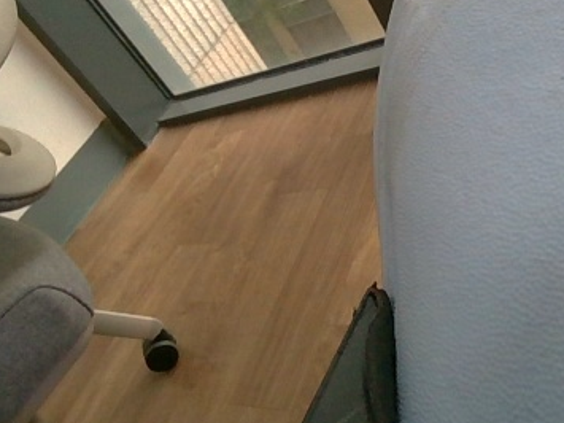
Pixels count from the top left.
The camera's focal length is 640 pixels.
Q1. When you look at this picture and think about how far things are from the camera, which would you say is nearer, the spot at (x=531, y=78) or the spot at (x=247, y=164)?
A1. The spot at (x=531, y=78).

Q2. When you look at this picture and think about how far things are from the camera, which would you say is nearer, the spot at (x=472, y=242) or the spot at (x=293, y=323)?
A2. The spot at (x=472, y=242).

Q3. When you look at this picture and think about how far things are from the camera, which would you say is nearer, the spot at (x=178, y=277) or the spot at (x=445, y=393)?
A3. The spot at (x=445, y=393).

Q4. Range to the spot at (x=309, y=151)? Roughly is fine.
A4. 49 in.

